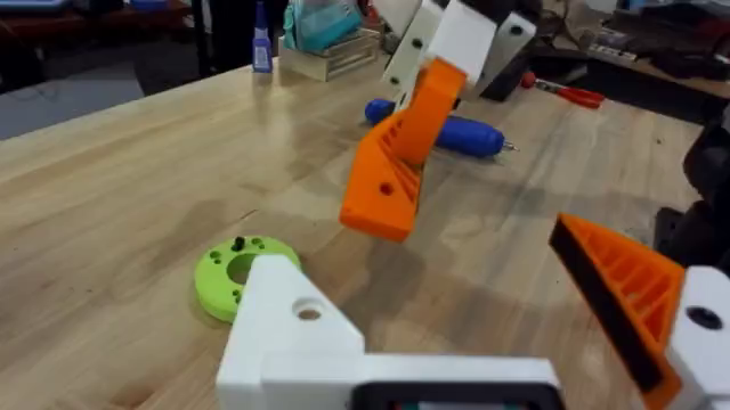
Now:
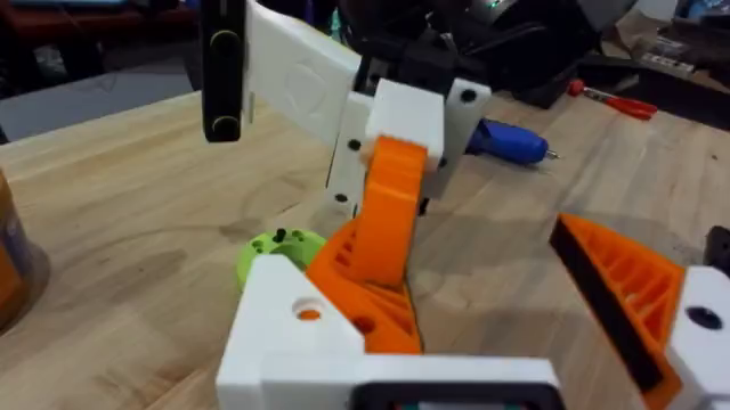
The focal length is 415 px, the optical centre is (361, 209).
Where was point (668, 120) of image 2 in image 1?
[616, 107]
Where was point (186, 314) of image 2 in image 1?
[141, 335]
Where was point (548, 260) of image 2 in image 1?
[509, 251]
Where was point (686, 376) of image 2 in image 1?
on the gripper
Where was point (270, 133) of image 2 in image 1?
[225, 138]
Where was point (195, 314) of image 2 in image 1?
[151, 334]
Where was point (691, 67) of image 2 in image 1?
[634, 56]
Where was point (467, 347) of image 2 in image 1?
[434, 345]
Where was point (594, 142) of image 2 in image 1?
[548, 133]
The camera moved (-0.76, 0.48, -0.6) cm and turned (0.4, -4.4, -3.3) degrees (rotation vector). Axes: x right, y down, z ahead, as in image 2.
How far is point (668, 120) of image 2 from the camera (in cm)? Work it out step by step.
Same point in image 1: (616, 107)
Lens distortion: small
With the camera's turn undone = (616, 107) rotated by (-0.4, 4.4, 3.3) degrees = (667, 121)
Shift in x = 667 - 668 = -1 px, too small to triangulate
Depth ≈ 82.1 cm
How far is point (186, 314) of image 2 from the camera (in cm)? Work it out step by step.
Same point in image 1: (141, 335)
Lens distortion: small
With the camera's turn undone = (141, 335) rotated by (-0.4, 4.4, 3.3) degrees = (173, 322)
Shift in x = 173 - 186 = -13 px
Pixels from centre = 173 - 361 = -188 px
Depth = (focal length × move right - pixels from centre × move ahead) / shift = (415 × (-0.76) - (-188) × (-0.6)) / (-13) = (-315.4 - 112.8) / (-13) = -428.2 / (-13) = 32.9 cm
